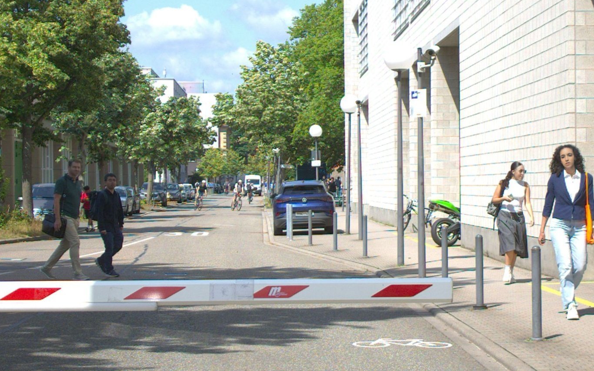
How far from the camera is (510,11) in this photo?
2669cm

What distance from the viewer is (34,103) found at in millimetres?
42729

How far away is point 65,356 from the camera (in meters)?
12.5

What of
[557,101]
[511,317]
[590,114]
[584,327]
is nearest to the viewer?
[584,327]

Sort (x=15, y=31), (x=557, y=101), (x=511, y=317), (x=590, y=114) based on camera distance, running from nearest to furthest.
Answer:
(x=511, y=317)
(x=590, y=114)
(x=557, y=101)
(x=15, y=31)

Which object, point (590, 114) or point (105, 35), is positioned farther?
point (105, 35)

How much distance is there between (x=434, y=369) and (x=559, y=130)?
1115cm

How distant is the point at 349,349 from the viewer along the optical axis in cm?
1313

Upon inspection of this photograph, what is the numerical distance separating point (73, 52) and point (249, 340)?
1239 inches

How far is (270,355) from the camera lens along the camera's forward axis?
1267 cm

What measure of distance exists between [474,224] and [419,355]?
1896cm

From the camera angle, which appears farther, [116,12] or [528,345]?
[116,12]

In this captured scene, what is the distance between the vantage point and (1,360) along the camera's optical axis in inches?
470

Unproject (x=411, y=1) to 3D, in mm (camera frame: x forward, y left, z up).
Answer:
(47518, -3655, 5818)

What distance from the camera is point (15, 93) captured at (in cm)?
4201

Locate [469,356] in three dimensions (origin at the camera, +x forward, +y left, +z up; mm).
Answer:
(12861, -1492, -1466)

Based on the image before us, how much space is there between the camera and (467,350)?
13.3 m

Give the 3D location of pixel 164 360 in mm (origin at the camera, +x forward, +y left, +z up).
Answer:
(12240, 1092, -1440)

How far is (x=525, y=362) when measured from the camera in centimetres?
1204

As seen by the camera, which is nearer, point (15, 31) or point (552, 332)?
point (552, 332)

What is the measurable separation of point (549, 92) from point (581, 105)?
8.38 feet

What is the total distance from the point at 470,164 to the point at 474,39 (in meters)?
5.81

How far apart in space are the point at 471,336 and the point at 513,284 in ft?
20.6
